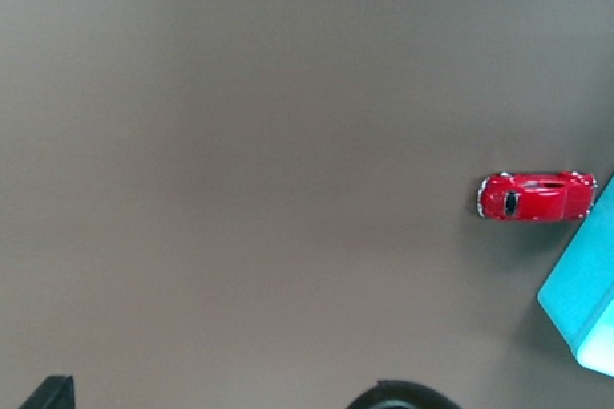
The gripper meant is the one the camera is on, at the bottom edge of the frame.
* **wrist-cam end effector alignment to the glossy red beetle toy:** Right 27.4 cm, then up 3.4 cm.
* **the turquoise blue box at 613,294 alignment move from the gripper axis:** Right 29.4 cm, then down 4.2 cm.
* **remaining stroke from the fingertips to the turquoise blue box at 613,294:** 24.0 cm.
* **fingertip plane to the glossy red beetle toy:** 28.4 cm.
